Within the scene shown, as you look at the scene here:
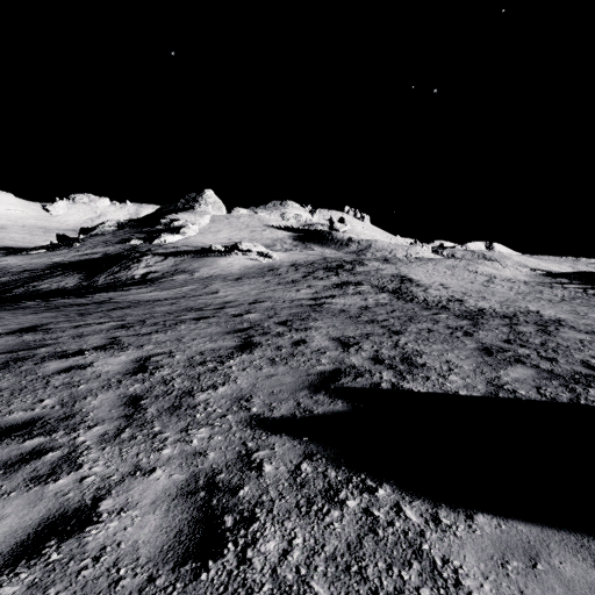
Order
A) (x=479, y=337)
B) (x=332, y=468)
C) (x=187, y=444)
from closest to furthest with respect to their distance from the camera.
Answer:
(x=332, y=468) → (x=187, y=444) → (x=479, y=337)

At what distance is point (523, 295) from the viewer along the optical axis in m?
22.8

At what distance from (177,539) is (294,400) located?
2.55 metres

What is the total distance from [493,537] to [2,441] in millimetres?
4562

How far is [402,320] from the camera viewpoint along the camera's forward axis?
1188 centimetres

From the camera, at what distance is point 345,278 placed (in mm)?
26164

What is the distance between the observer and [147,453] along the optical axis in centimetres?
370

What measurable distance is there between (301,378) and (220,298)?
476 inches

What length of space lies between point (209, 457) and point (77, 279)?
31.6 metres

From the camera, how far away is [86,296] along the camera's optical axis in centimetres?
1924

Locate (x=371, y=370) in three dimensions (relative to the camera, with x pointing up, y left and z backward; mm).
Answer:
(-1262, -1295, -6333)

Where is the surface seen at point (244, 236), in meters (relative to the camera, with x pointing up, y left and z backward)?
(10.72, 9.08, -66.83)

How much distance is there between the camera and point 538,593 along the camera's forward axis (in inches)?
82.1

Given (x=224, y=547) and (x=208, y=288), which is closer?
(x=224, y=547)

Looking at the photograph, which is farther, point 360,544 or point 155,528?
point 155,528

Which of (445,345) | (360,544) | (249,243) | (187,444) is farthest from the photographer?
(249,243)

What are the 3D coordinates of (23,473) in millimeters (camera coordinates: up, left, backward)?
(-1528, 2349, -3392)

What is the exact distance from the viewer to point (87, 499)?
9.99 ft

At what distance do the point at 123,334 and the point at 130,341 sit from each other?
0.90 m

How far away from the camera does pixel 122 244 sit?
183 ft

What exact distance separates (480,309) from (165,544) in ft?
52.6

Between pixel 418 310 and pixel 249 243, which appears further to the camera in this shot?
pixel 249 243

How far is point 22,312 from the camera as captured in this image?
1293cm
